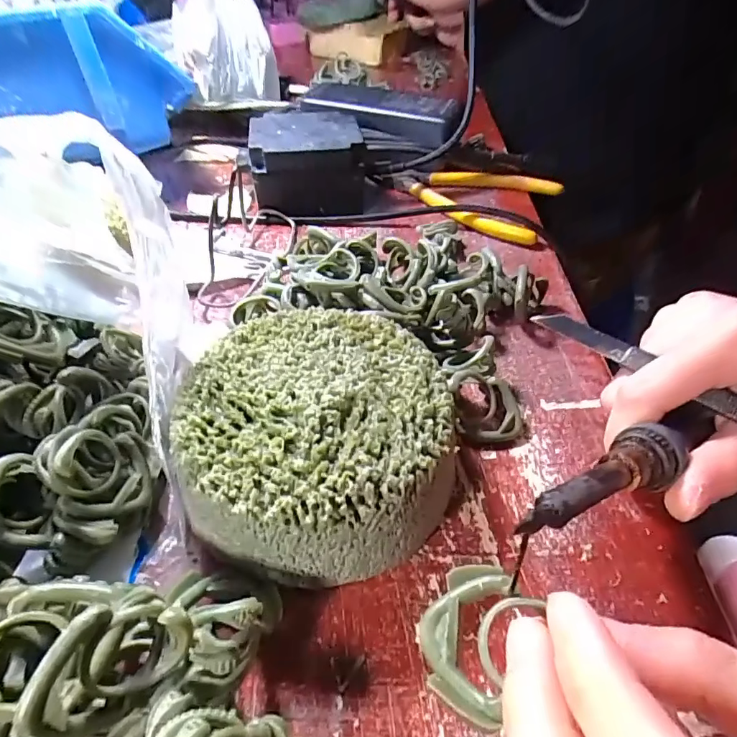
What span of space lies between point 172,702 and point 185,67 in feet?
1.457

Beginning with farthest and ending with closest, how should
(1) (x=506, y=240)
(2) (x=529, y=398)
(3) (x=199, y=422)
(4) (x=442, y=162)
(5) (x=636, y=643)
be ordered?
(4) (x=442, y=162)
(1) (x=506, y=240)
(2) (x=529, y=398)
(3) (x=199, y=422)
(5) (x=636, y=643)

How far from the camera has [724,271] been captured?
4.430 feet

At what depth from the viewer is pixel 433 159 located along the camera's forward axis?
0.353 metres

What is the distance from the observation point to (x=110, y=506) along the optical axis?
0.539ft

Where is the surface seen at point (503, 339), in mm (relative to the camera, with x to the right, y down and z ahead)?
(74, -16, 257)

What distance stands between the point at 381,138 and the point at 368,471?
0.283 metres

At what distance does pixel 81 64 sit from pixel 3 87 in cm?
4.6

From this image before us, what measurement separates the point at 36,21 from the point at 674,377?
1.241 ft

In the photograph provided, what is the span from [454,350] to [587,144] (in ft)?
1.123

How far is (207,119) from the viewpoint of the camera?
43.6cm

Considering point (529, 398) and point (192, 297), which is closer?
point (529, 398)

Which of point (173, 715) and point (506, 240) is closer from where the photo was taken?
point (173, 715)

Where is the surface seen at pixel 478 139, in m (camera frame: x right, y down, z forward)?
(0.100, -0.207, 0.426)

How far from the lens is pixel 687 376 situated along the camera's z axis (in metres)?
0.164

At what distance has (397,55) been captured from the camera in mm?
613

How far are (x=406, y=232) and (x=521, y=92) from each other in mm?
424

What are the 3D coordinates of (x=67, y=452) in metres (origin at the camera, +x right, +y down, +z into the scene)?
(-0.099, 0.028, 0.155)

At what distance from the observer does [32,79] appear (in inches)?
11.11

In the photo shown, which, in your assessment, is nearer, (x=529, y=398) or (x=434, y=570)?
(x=434, y=570)

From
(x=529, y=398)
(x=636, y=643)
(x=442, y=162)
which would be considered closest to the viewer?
(x=636, y=643)

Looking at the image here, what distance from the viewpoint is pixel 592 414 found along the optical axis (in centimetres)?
22.1

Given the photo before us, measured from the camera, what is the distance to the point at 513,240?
325 mm
